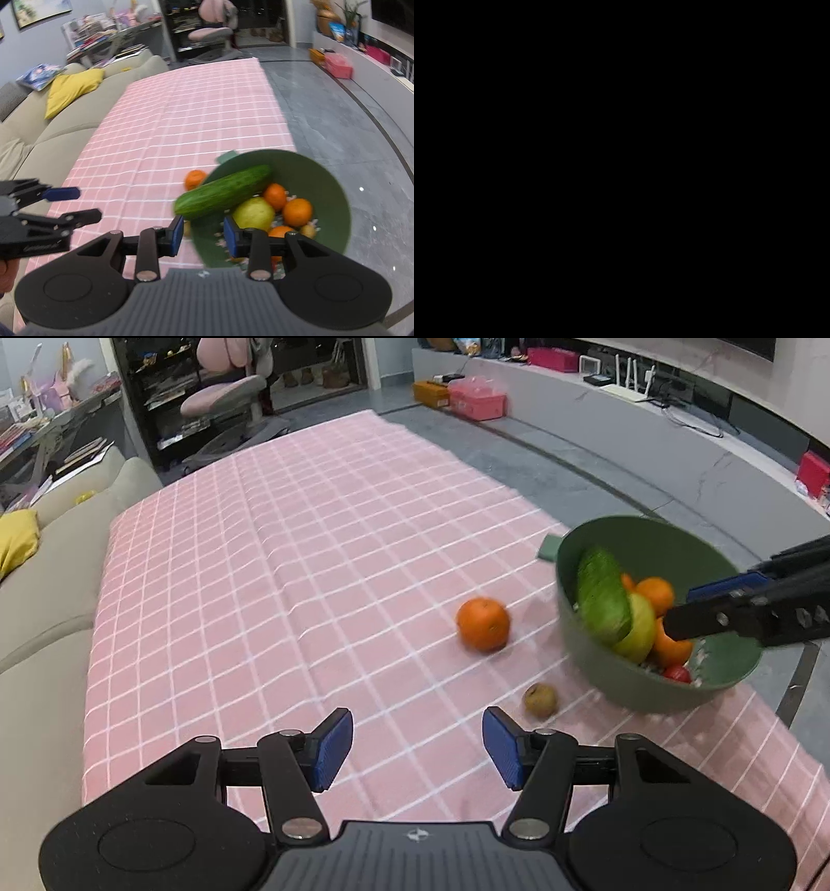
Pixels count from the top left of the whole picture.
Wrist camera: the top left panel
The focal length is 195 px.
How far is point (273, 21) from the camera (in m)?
2.678
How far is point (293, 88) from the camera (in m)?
1.290
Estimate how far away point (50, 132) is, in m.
0.794
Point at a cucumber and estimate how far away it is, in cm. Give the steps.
Pixel: (223, 192)
Opposite edges: (218, 179), (230, 209)
Size in pixels = sqrt((230 - 218)^2 + (209 - 179)^2) = 32 px
Real size ≈ 3.8 cm
Distance from the camera = focal length * real size / size in pixels = 195 * 3.8 / 32 = 23.2 cm
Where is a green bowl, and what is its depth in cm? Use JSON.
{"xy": [334, 186], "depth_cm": 20.9}
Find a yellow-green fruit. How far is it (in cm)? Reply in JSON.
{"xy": [255, 213], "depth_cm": 23.1}
